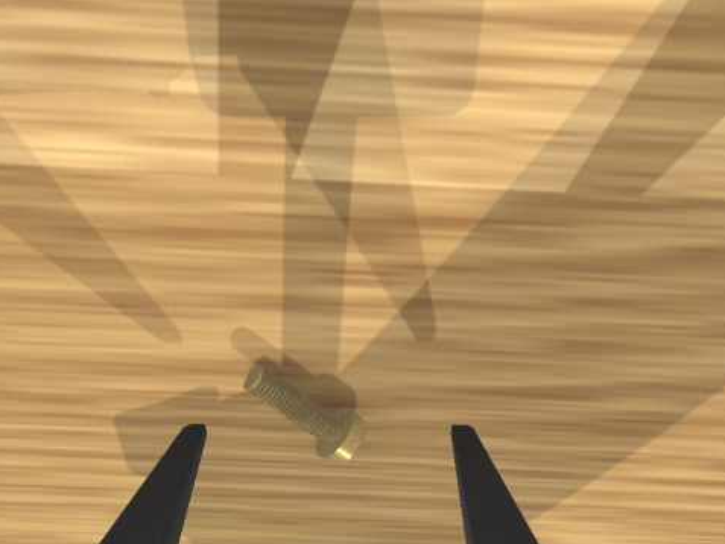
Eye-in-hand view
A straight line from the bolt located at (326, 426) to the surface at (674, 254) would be 9.8 cm long.
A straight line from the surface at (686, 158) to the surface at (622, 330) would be 4.8 cm long.
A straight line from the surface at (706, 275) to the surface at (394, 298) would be 7.7 cm long.
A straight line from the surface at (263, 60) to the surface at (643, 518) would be 18.7 cm long.
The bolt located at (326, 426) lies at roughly 16.8 cm from the camera.
